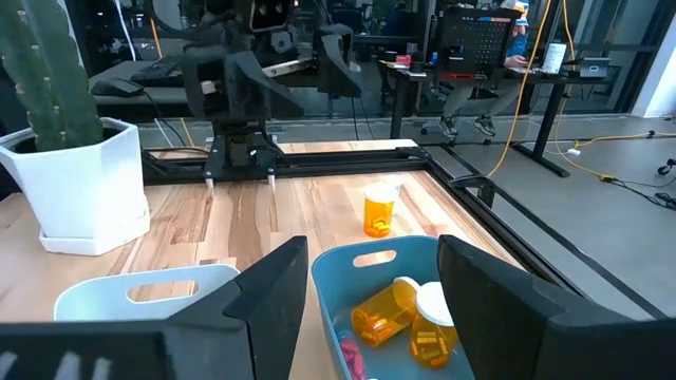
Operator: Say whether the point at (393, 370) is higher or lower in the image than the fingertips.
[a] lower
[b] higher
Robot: a
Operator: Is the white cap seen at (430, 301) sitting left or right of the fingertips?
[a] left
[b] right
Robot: b
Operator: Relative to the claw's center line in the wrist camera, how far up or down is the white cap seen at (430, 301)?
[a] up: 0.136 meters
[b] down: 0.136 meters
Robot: b
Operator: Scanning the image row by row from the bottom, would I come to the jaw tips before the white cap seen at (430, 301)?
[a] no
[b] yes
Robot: a
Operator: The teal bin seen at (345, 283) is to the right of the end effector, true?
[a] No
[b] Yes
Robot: a
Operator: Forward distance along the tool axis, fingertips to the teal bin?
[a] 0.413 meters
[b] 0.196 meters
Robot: b
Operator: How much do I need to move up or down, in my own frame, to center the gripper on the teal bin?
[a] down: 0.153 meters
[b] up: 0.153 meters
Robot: a
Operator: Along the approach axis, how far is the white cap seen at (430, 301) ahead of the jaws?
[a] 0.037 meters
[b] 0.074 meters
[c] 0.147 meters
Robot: c
